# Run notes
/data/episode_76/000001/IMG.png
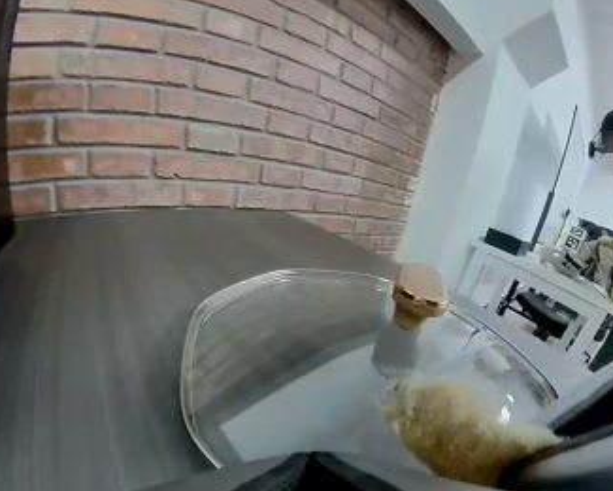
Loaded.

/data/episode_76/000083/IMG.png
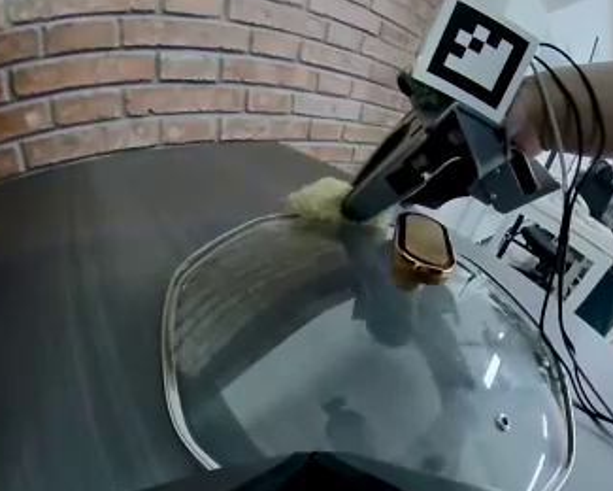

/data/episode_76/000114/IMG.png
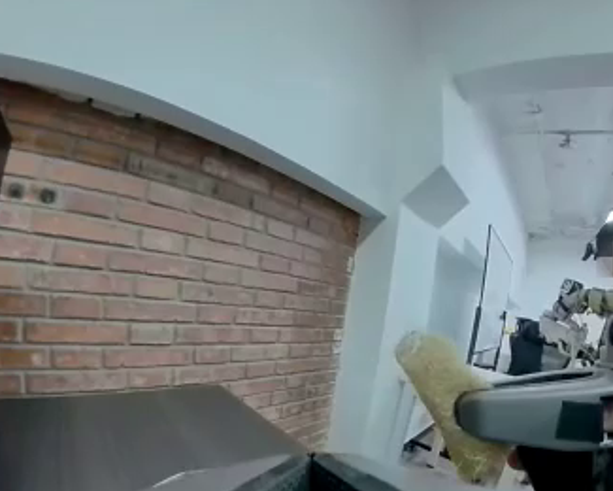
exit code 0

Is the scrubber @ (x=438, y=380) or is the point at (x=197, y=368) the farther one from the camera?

the point at (x=197, y=368)

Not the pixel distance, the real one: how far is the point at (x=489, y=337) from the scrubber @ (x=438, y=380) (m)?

approx. 2.313 m

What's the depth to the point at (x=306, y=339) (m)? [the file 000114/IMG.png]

approx. 1.027 m

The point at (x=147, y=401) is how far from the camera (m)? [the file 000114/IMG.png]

approx. 0.550 m

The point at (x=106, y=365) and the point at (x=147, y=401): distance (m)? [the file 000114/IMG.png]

approx. 0.136 m

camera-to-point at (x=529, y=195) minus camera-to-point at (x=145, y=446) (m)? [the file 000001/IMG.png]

approx. 1.477 m

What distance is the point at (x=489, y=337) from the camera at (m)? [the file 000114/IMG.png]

approx. 1.914 m

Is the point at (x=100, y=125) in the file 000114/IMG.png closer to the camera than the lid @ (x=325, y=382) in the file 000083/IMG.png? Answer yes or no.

no

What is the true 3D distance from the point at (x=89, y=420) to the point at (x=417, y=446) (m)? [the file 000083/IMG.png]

approx. 0.175 m

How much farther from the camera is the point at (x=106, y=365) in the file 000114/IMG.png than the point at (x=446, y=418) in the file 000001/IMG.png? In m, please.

0.479 m

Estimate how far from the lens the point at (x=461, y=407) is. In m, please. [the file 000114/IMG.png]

approx. 0.128 m

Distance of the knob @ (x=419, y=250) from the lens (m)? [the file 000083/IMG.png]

approx. 0.157 m

